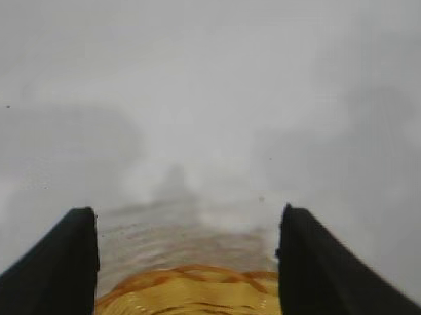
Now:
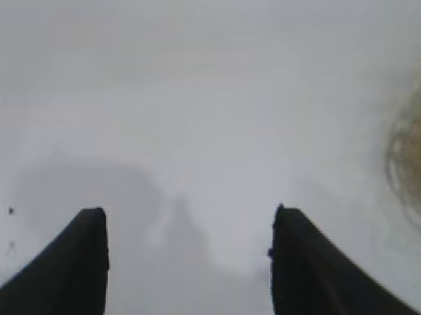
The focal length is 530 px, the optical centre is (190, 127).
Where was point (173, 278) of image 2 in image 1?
out of view
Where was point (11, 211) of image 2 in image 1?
out of view
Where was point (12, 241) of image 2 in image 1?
out of view
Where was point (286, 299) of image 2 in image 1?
on the gripper
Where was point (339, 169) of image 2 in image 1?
out of view
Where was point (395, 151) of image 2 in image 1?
out of view
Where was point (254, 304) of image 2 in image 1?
out of view
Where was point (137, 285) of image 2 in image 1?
out of view
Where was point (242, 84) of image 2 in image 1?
out of view
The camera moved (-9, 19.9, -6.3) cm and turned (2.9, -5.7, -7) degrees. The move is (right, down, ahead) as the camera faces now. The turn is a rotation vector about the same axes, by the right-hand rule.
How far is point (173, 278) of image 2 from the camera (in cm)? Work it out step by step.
Same point in image 1: out of view, so can't triangulate
Estimated depth ≈ 30.9 cm
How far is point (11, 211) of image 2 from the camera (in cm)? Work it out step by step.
Same point in image 1: out of view, so can't triangulate
Estimated depth ≈ 31.5 cm
